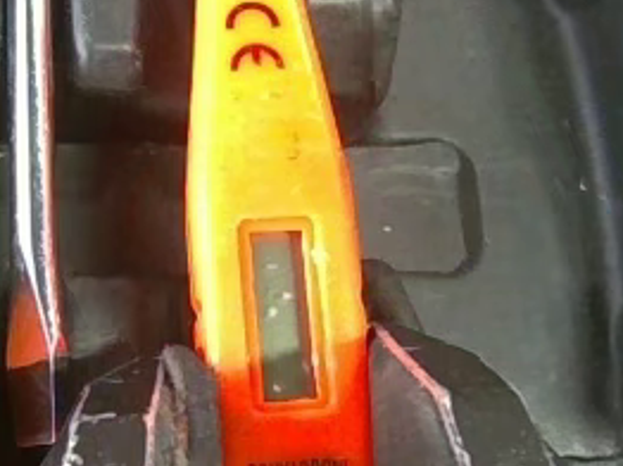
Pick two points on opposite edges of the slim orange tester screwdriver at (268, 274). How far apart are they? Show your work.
Physical size ≈ 1.6 cm
Endpoints: (193, 282), (359, 266)
Apparent size = √((359 − 193)² + (282 − 266)²) = 167 px
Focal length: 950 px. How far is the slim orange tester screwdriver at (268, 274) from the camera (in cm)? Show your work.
Distance from the camera = focal length × physical size ÷ apparent size = 950 × 1.6 ÷ 167 = 9.1 cm
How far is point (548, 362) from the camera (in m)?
0.126
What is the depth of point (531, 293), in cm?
12.7
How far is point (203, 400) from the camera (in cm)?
8.4
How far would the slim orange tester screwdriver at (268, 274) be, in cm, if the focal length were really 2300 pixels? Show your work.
Distance from the camera = focal length × physical size ÷ apparent size = 2300 × 1.6 ÷ 167 = 22.0 cm
